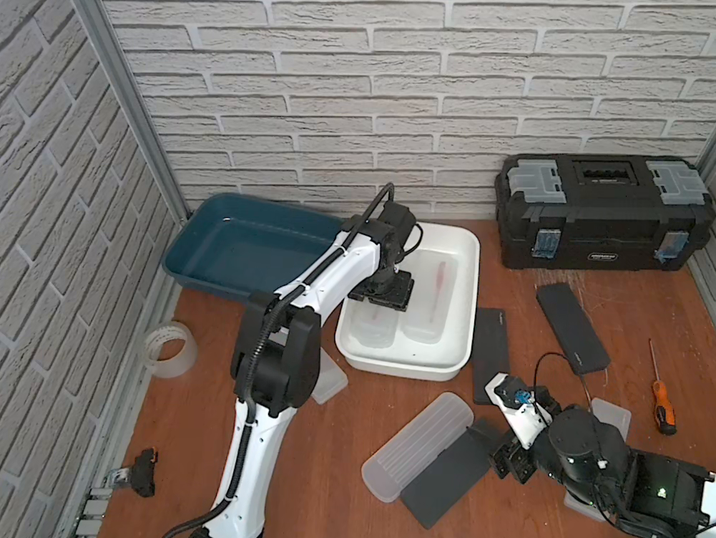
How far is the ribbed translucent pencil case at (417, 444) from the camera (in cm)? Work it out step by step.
Opposite edges: (371, 490), (463, 398)
True size ≈ 22.0 cm
Size in pixels = sqrt((463 - 371)^2 + (490 - 398)^2) = 130 px
Focal length ≈ 520 px
Depth = focal length * true size / size in pixels = 520 * 22.0 / 130 = 88.0 cm
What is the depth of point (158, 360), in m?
0.993
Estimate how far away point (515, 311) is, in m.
1.073
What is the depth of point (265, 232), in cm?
119.1
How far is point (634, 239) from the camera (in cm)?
104.2
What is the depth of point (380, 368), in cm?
91.4
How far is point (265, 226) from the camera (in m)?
1.205
